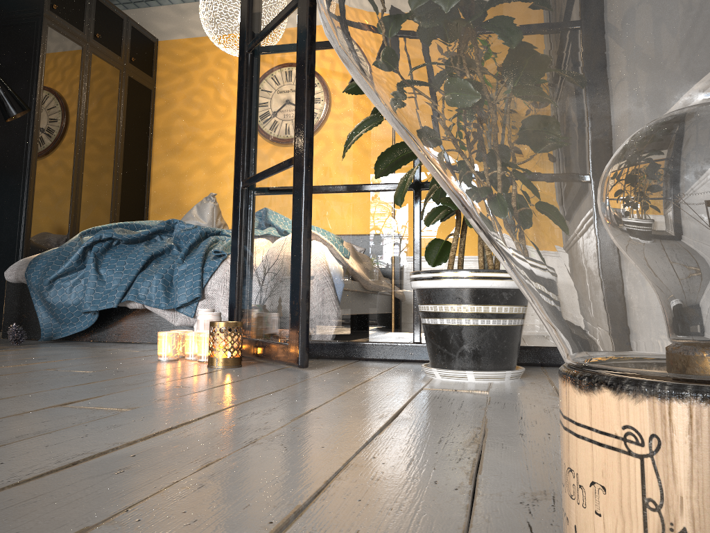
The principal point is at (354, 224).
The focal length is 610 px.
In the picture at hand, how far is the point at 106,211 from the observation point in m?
4.91

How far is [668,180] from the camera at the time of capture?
22cm

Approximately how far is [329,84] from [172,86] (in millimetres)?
3666

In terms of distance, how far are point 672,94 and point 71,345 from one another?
9.73 ft

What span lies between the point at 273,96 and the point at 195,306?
1.10 meters

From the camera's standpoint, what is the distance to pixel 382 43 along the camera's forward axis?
29 cm

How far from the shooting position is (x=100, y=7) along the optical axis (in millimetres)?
4886

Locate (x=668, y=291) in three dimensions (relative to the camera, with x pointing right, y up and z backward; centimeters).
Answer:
(12, -3, -24)

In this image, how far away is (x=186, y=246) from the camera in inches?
117

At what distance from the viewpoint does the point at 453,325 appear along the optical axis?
5.41 feet

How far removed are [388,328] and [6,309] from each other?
7.12ft

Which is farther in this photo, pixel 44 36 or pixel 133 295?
pixel 44 36

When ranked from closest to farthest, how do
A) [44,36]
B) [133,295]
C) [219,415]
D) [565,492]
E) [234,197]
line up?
[565,492], [219,415], [234,197], [133,295], [44,36]

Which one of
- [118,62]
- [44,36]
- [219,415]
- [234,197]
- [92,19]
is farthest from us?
[118,62]

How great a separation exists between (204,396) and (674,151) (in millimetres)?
1231

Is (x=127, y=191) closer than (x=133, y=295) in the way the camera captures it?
No

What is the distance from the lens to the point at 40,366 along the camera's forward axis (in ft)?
6.14

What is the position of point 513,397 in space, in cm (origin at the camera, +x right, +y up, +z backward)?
(35, -38, -136)

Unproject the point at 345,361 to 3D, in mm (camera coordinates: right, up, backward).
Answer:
(-33, -481, -2150)

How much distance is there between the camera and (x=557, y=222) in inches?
10.4

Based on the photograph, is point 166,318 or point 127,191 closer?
point 166,318

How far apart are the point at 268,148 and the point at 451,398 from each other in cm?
119

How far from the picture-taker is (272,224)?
211cm
